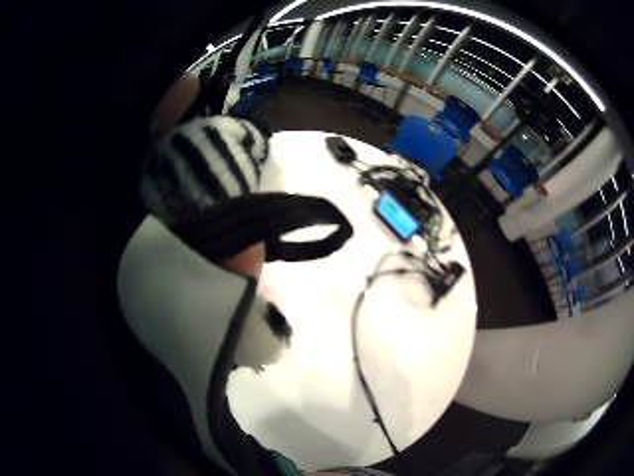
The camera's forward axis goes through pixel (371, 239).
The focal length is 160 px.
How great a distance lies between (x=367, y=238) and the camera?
14.98 inches

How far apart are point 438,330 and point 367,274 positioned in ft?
0.720

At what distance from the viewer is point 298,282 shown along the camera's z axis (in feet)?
0.923

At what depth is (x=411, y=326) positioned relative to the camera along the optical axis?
0.313m

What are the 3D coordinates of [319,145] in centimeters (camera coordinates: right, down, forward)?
(-18.1, -32.9, 48.8)

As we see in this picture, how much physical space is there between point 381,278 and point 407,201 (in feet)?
0.572

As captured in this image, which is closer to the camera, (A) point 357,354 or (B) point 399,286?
(A) point 357,354

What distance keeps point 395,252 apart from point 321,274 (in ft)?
0.574

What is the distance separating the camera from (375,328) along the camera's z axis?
0.289 m

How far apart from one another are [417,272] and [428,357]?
204 mm

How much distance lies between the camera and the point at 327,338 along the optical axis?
25.4cm

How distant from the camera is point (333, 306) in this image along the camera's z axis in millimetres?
286

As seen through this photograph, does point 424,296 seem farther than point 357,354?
Yes

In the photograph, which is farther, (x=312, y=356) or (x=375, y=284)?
(x=375, y=284)

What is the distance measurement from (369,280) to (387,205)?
6.78 inches

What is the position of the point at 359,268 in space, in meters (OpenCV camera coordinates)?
(-0.026, 0.061, 0.342)

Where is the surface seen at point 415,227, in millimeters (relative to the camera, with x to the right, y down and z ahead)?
(95, -28, 347)

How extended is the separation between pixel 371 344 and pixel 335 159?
0.515 meters

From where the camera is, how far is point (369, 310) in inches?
11.97

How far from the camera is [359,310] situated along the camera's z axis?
0.297 metres

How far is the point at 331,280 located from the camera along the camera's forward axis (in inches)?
12.16
